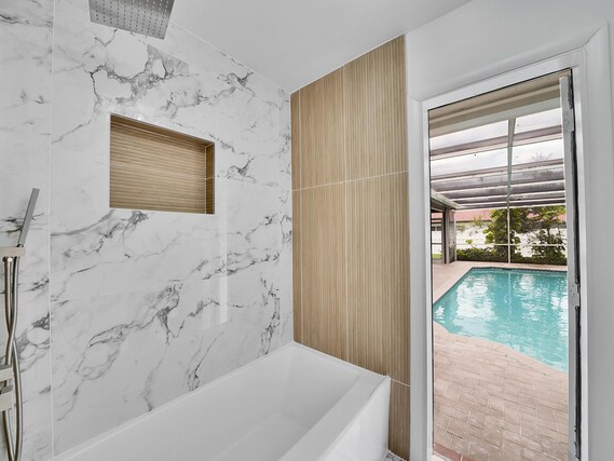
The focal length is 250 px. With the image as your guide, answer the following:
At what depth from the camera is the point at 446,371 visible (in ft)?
7.90

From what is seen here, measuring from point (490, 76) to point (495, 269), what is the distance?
7.37ft

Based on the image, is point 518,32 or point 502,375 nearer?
point 518,32

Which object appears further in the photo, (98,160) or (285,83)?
(285,83)

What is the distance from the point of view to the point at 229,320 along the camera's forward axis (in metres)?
1.68

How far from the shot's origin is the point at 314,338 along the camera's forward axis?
2.01 metres

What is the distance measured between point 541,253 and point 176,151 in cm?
237

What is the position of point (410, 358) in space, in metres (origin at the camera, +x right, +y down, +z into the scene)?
(0.62, 0.78, 1.49)

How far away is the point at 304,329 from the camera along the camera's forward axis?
2078mm

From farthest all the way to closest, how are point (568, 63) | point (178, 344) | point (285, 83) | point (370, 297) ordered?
point (285, 83) → point (370, 297) → point (178, 344) → point (568, 63)

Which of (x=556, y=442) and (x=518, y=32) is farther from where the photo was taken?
(x=556, y=442)

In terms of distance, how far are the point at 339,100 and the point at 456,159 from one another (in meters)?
1.12

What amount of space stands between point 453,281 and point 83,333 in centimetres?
299

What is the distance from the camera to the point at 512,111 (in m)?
1.46

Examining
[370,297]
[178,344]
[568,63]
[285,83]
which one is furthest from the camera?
[285,83]

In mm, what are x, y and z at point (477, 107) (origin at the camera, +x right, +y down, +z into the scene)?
(1053, -760, 1530)

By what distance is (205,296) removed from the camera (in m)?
1.56

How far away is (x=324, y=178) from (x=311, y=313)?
3.60 feet

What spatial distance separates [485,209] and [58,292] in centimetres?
298

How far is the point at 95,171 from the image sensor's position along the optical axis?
1165 millimetres

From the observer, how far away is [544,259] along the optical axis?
4.96 feet

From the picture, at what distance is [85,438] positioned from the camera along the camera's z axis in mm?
1129

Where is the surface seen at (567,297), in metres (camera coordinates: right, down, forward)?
(1.18, 0.30, 1.13)
